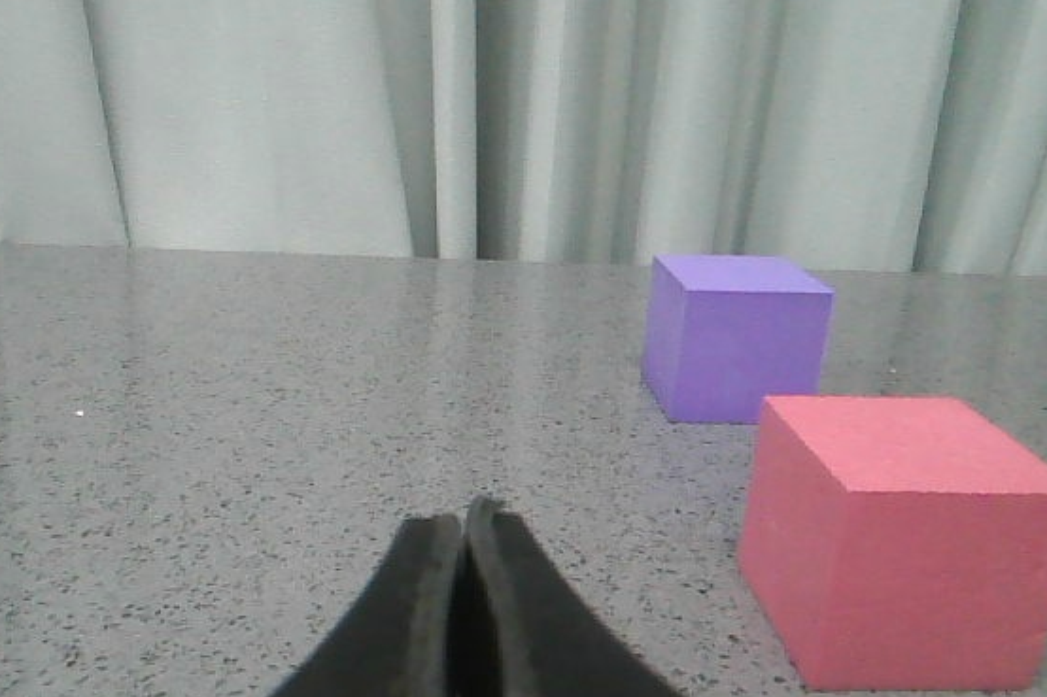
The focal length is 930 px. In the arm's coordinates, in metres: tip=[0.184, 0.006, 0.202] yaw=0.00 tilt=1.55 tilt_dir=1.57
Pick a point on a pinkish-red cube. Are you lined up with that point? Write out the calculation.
Pinkish-red cube: pixel (900, 548)
Going straight down, the gripper lands: below the picture
Offset right in the picture ≈ 0.112 m
Offset up in the picture ≈ 0.099 m
Picture right, in the arm's axes = (cos(yaw), sin(yaw)) = (cos(0.00), sin(0.00)) = (1.000, 0.000)
Picture up, in the arm's axes = (-sin(yaw), cos(yaw)) = (0.000, 1.000)
Move = offset right · picture right + offset up · picture up = 0.112 · (1.000, 0.000) + 0.099 · (0.000, 1.000) = (0.112, 0.099) m
New position = tip + move = (0.184, 0.006) + (0.112, 0.099) = (0.296, 0.105) m
Distance to move = √(0.112² + 0.099²) = 0.149 m
Lined up (within 0.02 m)? 0.149 ≥ 0.02, so no
